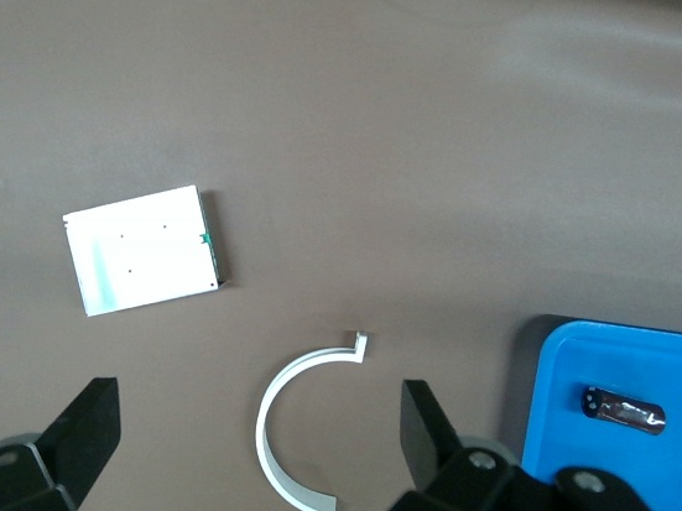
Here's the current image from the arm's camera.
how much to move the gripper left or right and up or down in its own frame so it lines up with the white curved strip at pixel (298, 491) Right: 0.019m, down: 0.231m.
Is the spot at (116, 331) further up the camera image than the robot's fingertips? Yes.
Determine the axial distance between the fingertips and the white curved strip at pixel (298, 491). 0.291m.
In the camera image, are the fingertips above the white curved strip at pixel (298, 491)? Yes.
